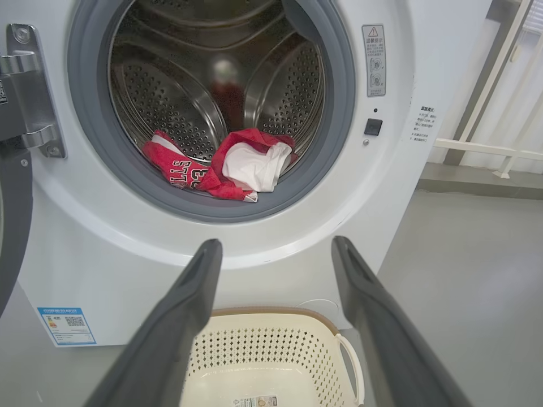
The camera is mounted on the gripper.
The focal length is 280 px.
Of the two, the surface at x=21, y=353 and the surface at x=215, y=229, which is closest to the camera?
The surface at x=215, y=229.
From where this photo was taken, how far away is the surface at x=293, y=256?
46.2 cm.
How much more depth does the surface at x=133, y=301 have than the surface at x=383, y=299?
39.4 cm.
What distance separates the surface at x=49, y=356 from the camera?
51.4 cm.
